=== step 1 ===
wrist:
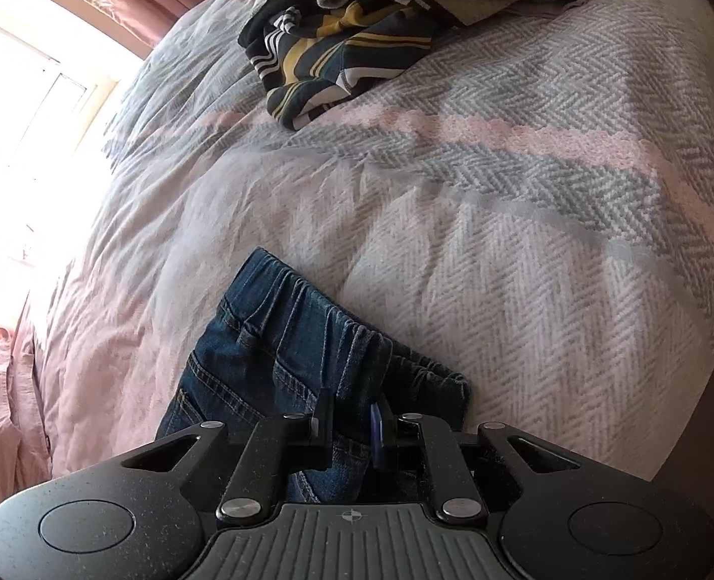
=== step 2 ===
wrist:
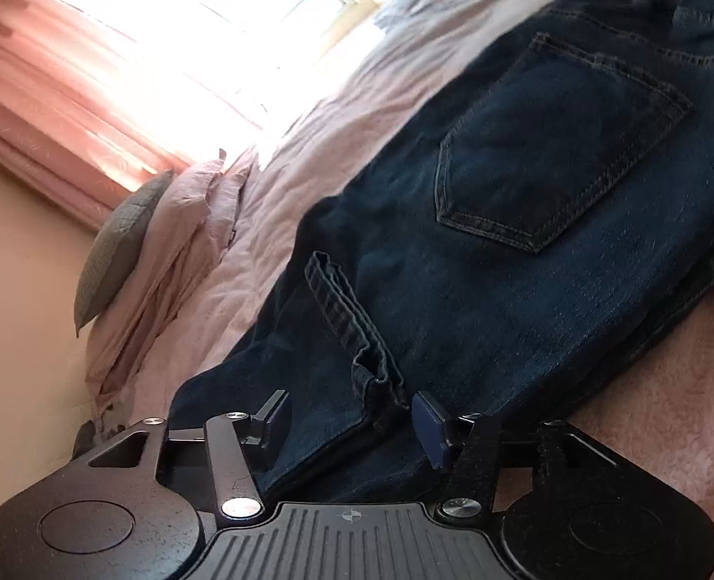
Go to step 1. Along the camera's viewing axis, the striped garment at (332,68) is 296 mm out.
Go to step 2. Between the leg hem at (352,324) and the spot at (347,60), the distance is 923 mm.
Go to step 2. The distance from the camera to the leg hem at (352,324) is 219 mm.
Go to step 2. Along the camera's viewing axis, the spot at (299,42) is 2121 mm out.
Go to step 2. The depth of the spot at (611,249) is 122 mm.
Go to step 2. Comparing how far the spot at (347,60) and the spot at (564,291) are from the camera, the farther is the spot at (347,60).
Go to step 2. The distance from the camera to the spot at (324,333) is 239 mm.
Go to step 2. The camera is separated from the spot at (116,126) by 1449 mm.
